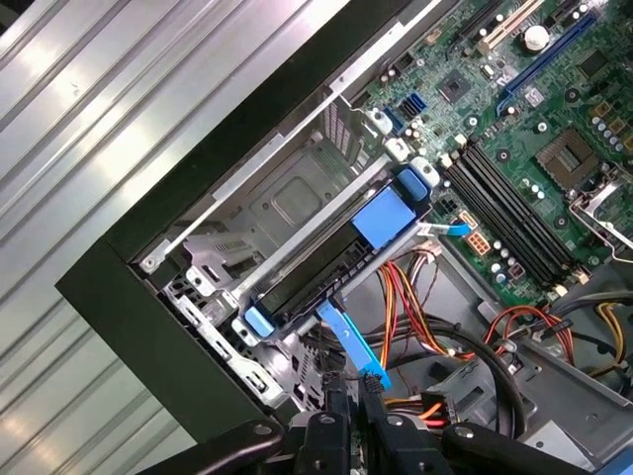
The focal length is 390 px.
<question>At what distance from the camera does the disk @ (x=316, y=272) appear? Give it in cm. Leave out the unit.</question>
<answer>20.7</answer>
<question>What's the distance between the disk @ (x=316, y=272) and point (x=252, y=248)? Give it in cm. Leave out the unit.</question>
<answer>14.6</answer>
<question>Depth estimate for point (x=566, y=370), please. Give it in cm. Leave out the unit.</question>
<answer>25.8</answer>
